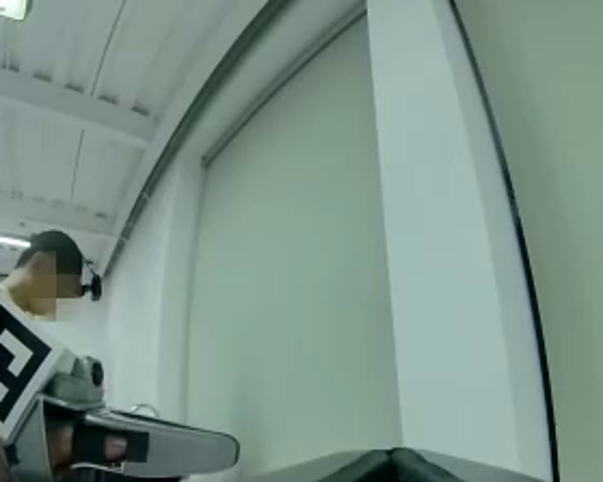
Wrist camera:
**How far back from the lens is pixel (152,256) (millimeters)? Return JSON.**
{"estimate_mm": 2376}

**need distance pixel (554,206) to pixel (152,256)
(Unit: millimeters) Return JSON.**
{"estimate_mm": 2436}

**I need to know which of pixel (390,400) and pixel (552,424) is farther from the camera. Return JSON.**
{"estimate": "pixel (390,400)"}

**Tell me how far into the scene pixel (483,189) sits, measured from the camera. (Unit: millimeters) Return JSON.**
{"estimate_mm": 508}

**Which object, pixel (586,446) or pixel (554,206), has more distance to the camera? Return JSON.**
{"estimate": "pixel (554,206)"}

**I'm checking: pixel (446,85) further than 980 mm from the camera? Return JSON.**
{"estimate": false}

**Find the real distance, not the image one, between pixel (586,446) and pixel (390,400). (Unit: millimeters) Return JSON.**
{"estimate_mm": 462}

